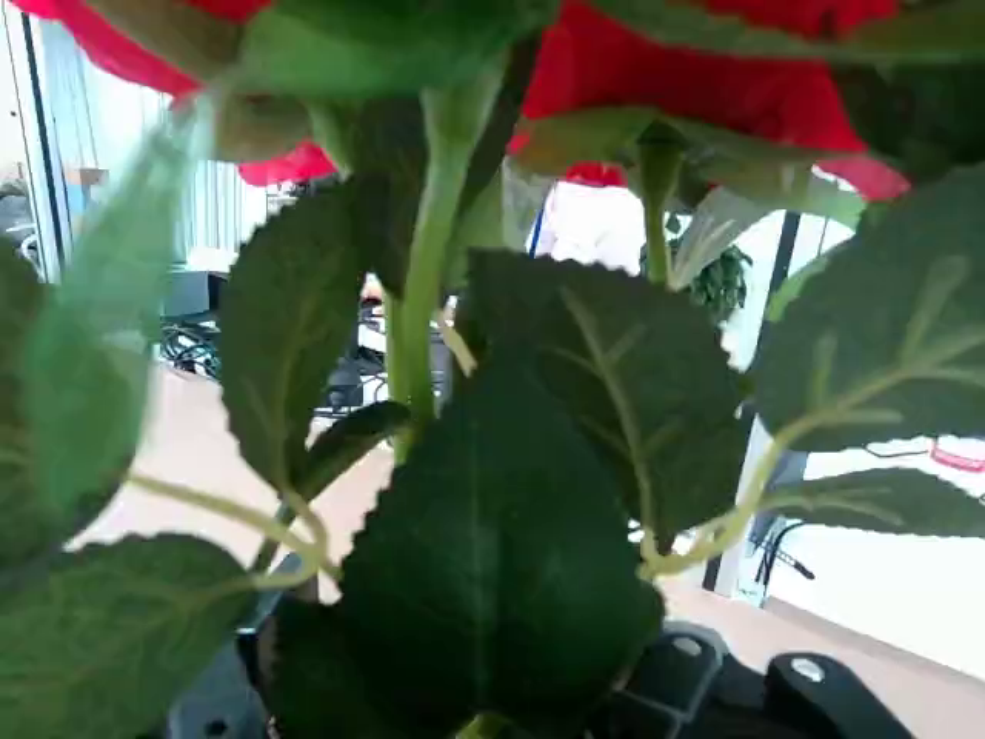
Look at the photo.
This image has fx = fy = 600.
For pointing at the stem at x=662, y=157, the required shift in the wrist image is up.
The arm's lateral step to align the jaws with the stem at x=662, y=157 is 4.3 cm right.
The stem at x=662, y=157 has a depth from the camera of 12.2 cm.
